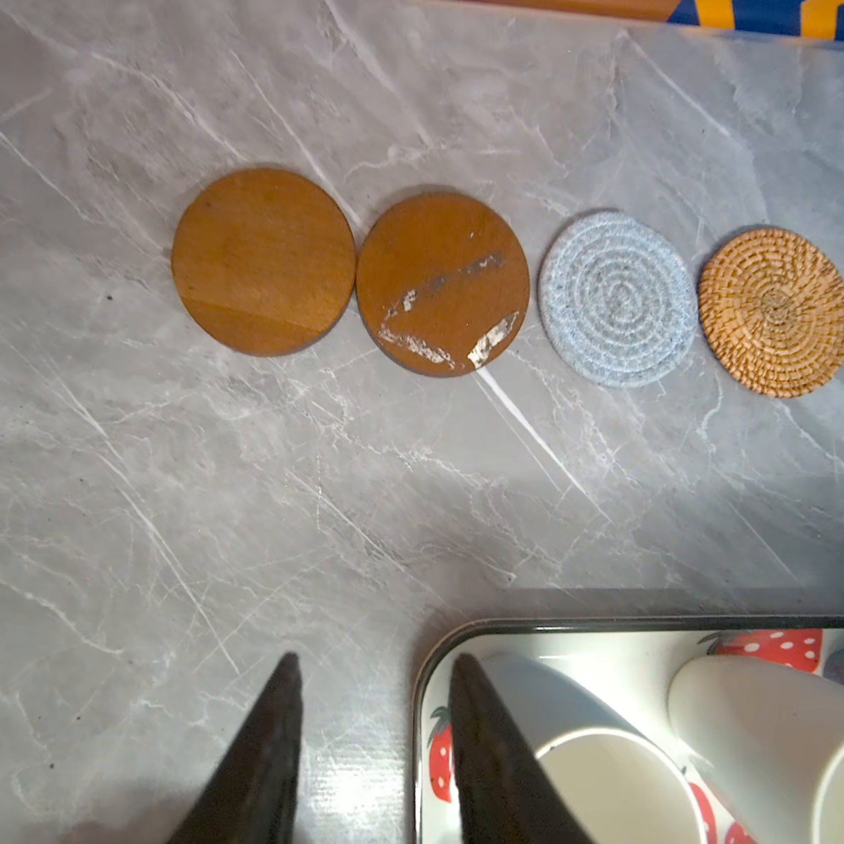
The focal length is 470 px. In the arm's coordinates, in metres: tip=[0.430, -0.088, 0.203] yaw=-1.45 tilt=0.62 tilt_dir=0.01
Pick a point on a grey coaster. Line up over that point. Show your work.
Grey coaster: at (617, 288)
Where the gripper would land: (349, 557)
Offset right in the image ≈ 0.173 m
Offset up in the image ≈ 0.156 m
Image right, in the arm's axes = (cos(yaw), sin(yaw)) = (cos(-1.45), sin(-1.45)) = (0.121, -0.993)
Image up, in the arm's axes = (-sin(yaw), cos(yaw)) = (0.993, 0.121)
Move = offset right · image right + offset up · image up = 0.173 · (0.121, -0.993) + 0.156 · (0.993, 0.121) = (0.176, -0.153) m
Goal = tip + move = (0.430, -0.088) + (0.176, -0.153) = (0.606, -0.241) m
Distance to move = √(0.176² + (-0.153)²) = 0.233 m
Lined up to begin with (within 0.02 m)? 0.233 ≥ 0.02, so no
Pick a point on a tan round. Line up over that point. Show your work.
Tan round: at (772, 288)
Where the gripper would land: (349, 557)
Offset right in the image ≈ 0.281 m
Offset up in the image ≈ 0.159 m
Image right, in the arm's axes = (cos(yaw), sin(yaw)) = (cos(-1.45), sin(-1.45)) = (0.121, -0.993)
Image up, in the arm's axes = (-sin(yaw), cos(yaw)) = (0.993, 0.121)
Move = offset right · image right + offset up · image up = 0.281 · (0.121, -0.993) + 0.159 · (0.993, 0.121) = (0.192, -0.260) m
Goal = tip + move = (0.430, -0.088) + (0.192, -0.260) = (0.622, -0.348) m
Distance to move = √(0.192² + (-0.260)²) = 0.323 m
Lined up to begin with (within 0.02 m)? 0.323 ≥ 0.02, so no
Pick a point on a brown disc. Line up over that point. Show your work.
Brown disc: at (261, 256)
Where the gripper would land: (349, 557)
Offset right in the image ≈ -0.053 m
Offset up in the image ≈ 0.168 m
Image right, in the arm's axes = (cos(yaw), sin(yaw)) = (cos(-1.45), sin(-1.45)) = (0.121, -0.993)
Image up, in the arm's axes = (-sin(yaw), cos(yaw)) = (0.993, 0.121)
Move = offset right · image right + offset up · image up = -0.053 · (0.121, -0.993) + 0.168 · (0.993, 0.121) = (0.160, 0.073) m
Goal = tip + move = (0.430, -0.088) + (0.160, 0.073) = (0.590, -0.015) m
Distance to move = √(0.160² + 0.073²) = 0.176 m
Lined up to begin with (within 0.02 m)? 0.176 ≥ 0.02, so no
